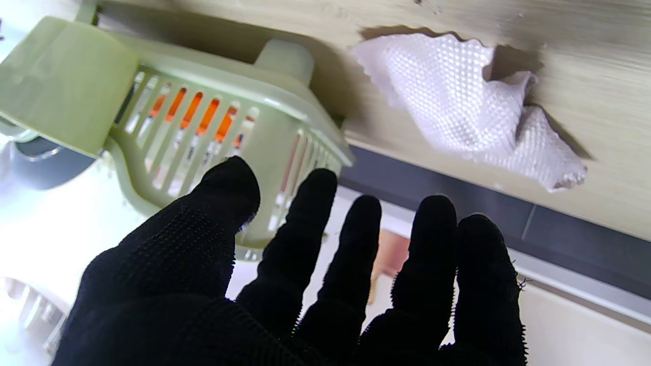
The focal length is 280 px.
distance camera the surface at x=625, y=290
Answer:
436 millimetres.
What's the camera's distance to the surface at x=70, y=217?
Answer:
858 millimetres.
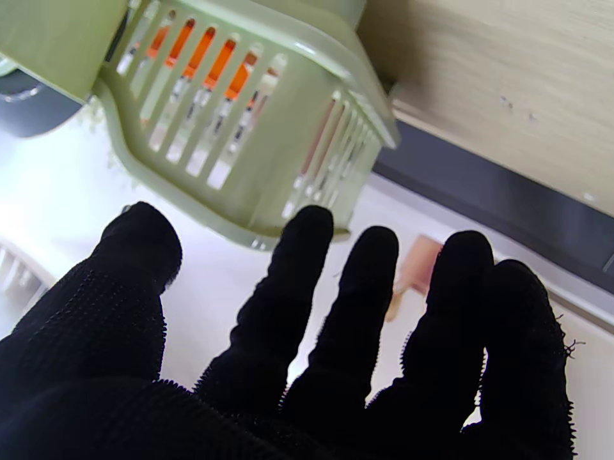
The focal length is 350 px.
distance camera the surface at x=423, y=237
Answer:
592 millimetres.
What's the camera's distance to the surface at x=36, y=181?
Answer:
927 millimetres.
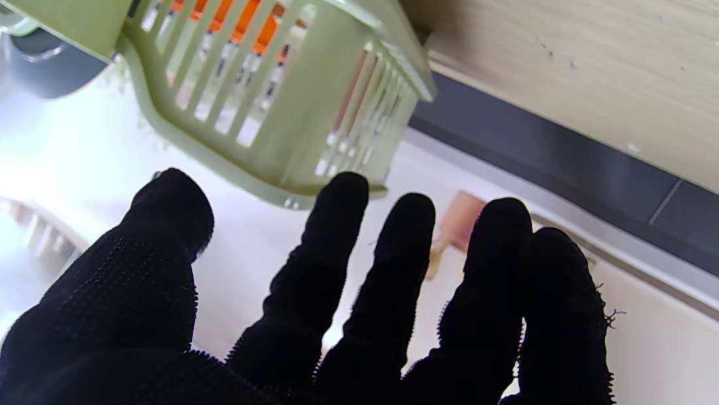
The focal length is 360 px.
distance camera the surface at x=579, y=217
Answer:
528 millimetres.
What's the camera's distance to the surface at x=6, y=280?
Answer:
965 millimetres.
